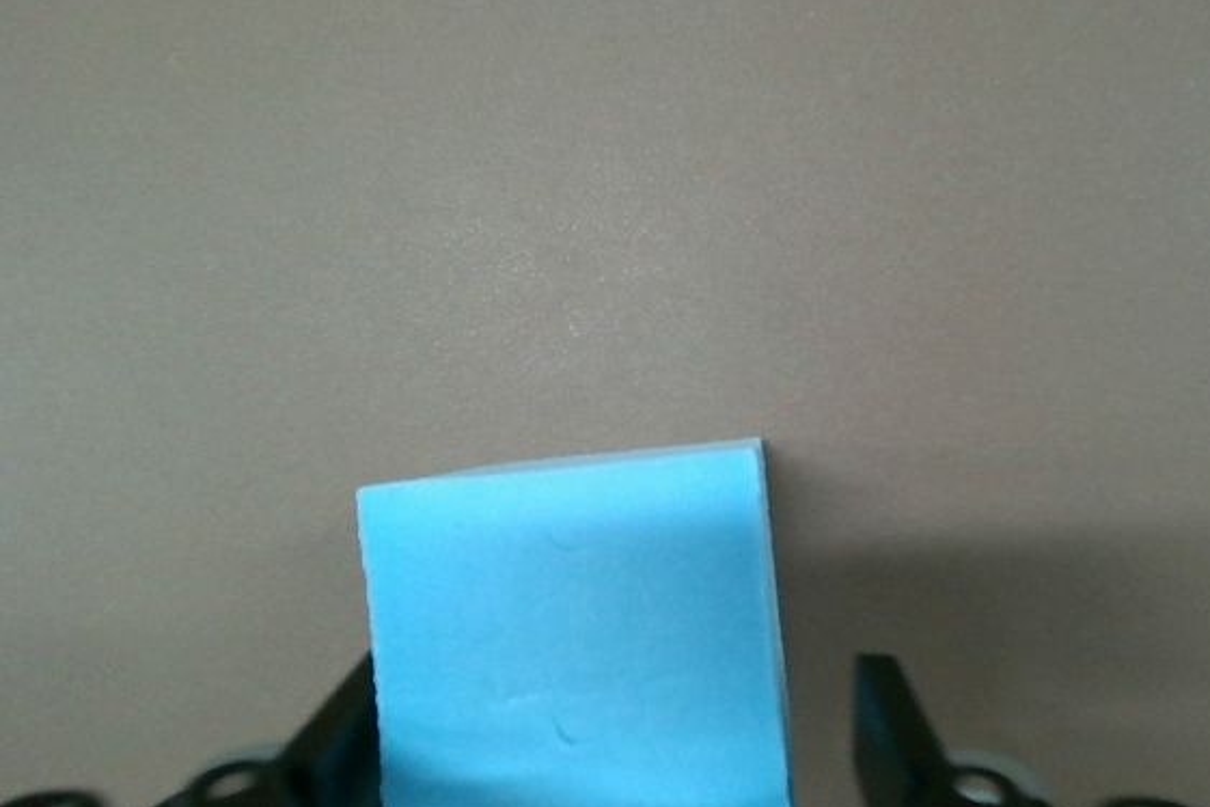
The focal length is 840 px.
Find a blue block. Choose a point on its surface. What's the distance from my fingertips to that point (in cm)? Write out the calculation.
Where the fingertips would meet: at (640, 678), depth ≈ 16.4 cm
Blue block: at (583, 672), depth ≈ 11.9 cm
Forward = object depth - fingertip depth = 11.9 - 16.4 = -4.5 cm
Right of the fingertips ≈ -0.5 cm
Down from the fingertips ≈ -1.7 cm
Total distance = √(forward² + right² + down²) = √((-4.5)² + (-0.5)² + (-1.7)²) = 4.8 cm
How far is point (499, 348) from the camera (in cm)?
18.7
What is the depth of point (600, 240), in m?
0.187
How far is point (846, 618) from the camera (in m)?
0.177
